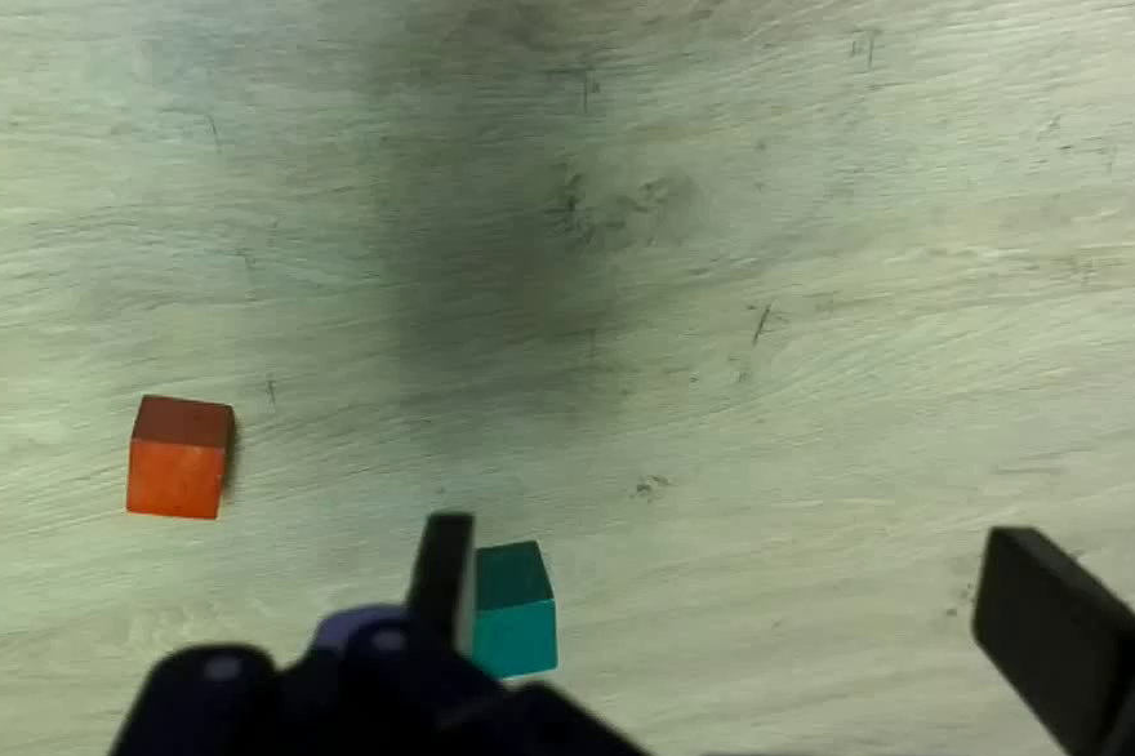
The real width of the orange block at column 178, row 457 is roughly 0.043 m.
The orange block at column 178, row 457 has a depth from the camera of 0.420 m.
